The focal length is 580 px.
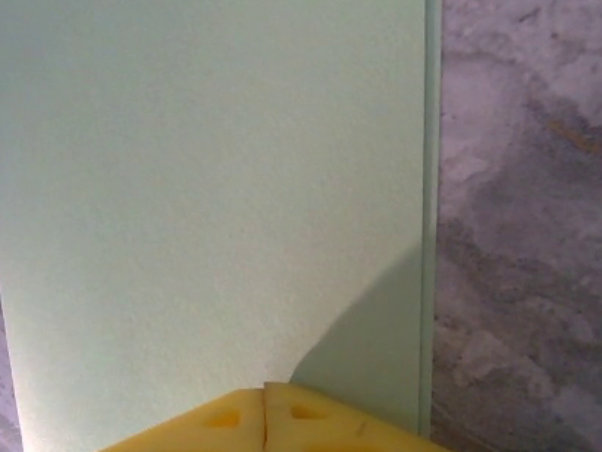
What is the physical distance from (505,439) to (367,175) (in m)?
0.04

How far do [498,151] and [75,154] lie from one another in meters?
0.08

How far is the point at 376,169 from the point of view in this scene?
3.00 inches

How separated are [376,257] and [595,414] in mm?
31

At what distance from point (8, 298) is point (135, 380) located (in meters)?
0.05

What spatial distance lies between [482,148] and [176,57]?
0.05m

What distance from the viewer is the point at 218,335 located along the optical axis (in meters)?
0.10

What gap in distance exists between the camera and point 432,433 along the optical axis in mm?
81

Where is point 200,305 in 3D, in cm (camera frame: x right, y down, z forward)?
(-1.8, 1.4, 10.1)

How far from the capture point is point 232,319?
9.7cm

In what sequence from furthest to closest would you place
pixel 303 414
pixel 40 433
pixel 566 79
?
pixel 40 433
pixel 303 414
pixel 566 79

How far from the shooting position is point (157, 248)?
4.07 inches

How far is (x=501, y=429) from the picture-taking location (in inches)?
2.96

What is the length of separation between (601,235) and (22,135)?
110 millimetres

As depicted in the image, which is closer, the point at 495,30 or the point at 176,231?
the point at 495,30

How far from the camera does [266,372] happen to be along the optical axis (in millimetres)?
95

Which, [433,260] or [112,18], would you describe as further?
[112,18]

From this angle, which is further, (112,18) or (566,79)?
(112,18)

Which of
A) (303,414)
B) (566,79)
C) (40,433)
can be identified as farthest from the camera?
(40,433)

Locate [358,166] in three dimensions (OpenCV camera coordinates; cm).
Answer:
(0.8, -0.8, 7.8)

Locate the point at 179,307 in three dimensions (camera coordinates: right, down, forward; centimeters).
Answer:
(-2.2, 1.5, 10.4)

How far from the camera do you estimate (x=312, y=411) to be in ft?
0.27

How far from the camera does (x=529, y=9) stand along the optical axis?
62mm
